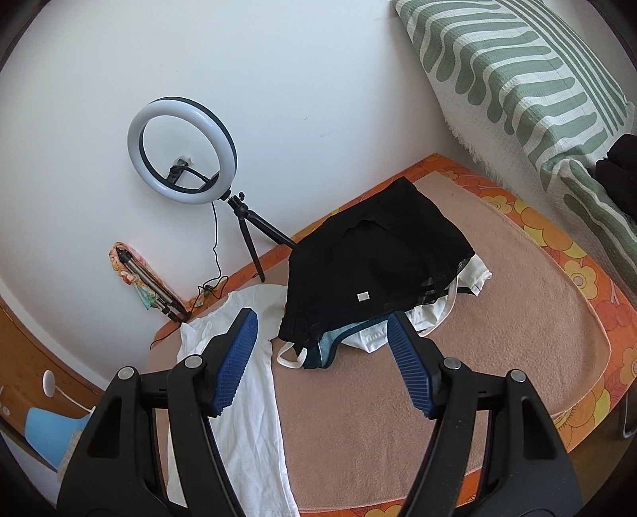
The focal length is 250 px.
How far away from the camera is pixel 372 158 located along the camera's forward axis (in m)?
0.560

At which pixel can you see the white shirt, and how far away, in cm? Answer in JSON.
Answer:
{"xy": [243, 397], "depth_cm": 34.8}

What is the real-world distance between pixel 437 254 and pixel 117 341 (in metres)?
1.375

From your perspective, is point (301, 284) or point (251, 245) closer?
point (301, 284)

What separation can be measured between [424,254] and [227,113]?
0.485 m

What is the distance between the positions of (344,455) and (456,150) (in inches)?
28.07

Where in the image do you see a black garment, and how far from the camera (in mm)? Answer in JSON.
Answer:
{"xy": [374, 262], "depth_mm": 308}

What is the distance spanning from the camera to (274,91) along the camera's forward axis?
0.444 m

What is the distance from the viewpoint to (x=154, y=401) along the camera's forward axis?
56 millimetres

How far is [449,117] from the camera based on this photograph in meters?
0.440

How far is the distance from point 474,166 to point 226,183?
20.72 inches

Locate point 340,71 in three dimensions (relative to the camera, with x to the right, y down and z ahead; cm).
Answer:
(4.7, -39.2, 43.2)

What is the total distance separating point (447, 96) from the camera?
1.305 feet

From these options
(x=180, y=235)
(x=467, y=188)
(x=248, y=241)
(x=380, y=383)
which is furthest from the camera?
(x=180, y=235)

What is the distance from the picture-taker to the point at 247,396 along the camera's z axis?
0.345 meters

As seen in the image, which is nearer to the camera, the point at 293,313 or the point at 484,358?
the point at 484,358

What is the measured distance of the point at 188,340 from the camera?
0.545m

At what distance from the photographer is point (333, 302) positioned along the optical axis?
11.88 inches

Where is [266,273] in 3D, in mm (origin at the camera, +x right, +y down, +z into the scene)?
(-129, 55, 591)
